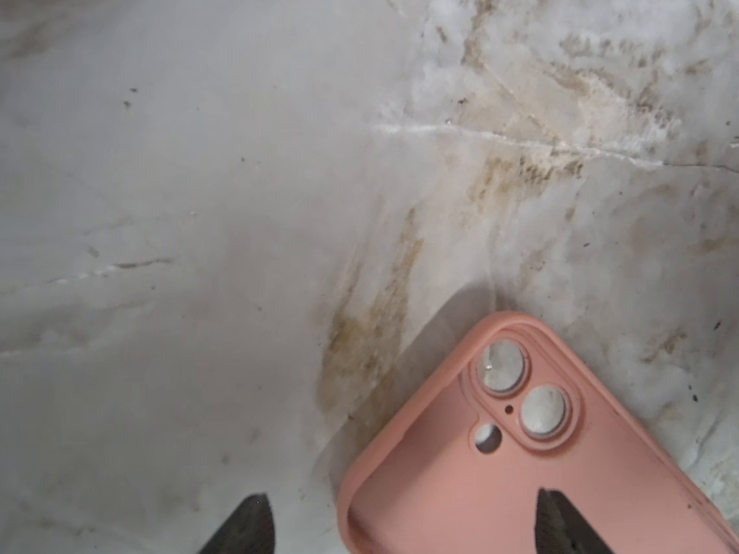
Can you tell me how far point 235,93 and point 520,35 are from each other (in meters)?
0.081

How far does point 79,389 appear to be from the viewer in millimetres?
116

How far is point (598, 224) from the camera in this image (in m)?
0.125

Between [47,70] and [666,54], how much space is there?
0.557ft

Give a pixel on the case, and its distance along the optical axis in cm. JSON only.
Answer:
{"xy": [466, 537], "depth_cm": 12.4}

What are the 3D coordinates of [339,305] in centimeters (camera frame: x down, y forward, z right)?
(0.7, 12.0, -0.8)

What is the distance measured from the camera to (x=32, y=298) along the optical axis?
115mm

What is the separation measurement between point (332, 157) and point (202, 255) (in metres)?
0.041

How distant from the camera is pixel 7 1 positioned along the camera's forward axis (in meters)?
0.114

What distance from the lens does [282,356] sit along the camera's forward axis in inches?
4.70

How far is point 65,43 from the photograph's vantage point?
0.115 m

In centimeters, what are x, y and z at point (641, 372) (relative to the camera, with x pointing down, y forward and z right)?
(2.7, 12.7, 8.3)

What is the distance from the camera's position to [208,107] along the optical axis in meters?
0.117

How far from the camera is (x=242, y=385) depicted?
0.390 feet

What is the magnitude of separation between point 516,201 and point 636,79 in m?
0.052
